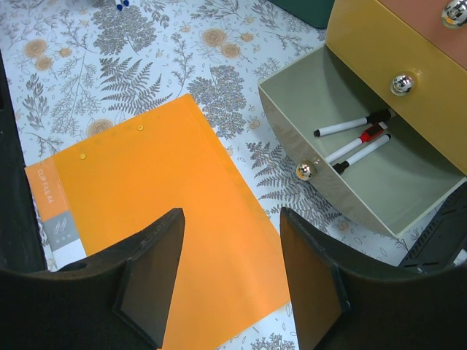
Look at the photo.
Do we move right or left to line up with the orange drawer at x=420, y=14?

Right, judging by the image.

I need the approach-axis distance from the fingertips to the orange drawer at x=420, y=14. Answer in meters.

Still 0.168 m.

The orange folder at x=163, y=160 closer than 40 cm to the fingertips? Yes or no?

Yes.

